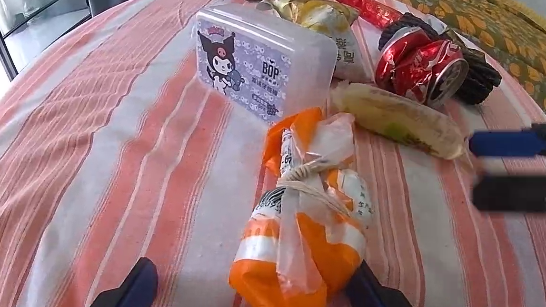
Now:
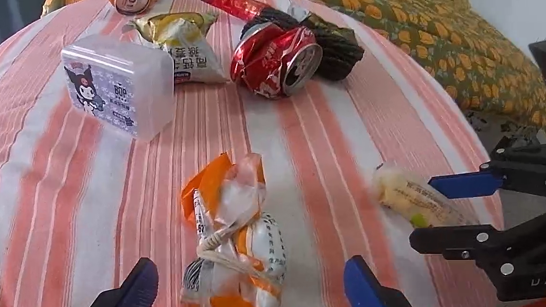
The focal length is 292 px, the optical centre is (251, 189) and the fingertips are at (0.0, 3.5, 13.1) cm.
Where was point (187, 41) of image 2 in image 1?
[335, 30]
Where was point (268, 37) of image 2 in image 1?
[417, 43]
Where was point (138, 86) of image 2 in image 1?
[295, 69]
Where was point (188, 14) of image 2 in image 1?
[336, 3]
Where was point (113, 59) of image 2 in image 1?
[267, 30]
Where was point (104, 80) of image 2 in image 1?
[251, 54]
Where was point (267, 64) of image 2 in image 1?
[414, 72]
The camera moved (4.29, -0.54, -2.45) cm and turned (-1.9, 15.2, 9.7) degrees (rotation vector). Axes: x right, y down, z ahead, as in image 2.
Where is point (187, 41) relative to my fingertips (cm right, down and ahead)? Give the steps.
Same point in image 1: (335, 30)
Lens distortion: too large to triangulate
Estimated depth ~ 21.2 cm
Right of the camera ~ -5.2 cm
Down from the camera ~ -12.0 cm
Offset = (right, down, depth) - fingertips = (-5.2, -12.0, 21.2) - (0.0, 3.5, 13.1) = (-5.2, -15.5, 8.1) cm
Between the fingers? no
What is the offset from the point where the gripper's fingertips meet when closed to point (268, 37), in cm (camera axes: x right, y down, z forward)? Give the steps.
Same point in image 1: (417, 43)
Lens distortion: too large to triangulate
Estimated depth ~ 21.6 cm
Right of the camera ~ 1.4 cm
Down from the camera ~ -12.4 cm
Offset = (right, down, depth) - fingertips = (1.4, -12.4, 21.6) - (0.0, 3.5, 13.1) = (1.4, -15.9, 8.5) cm
Between the fingers? no
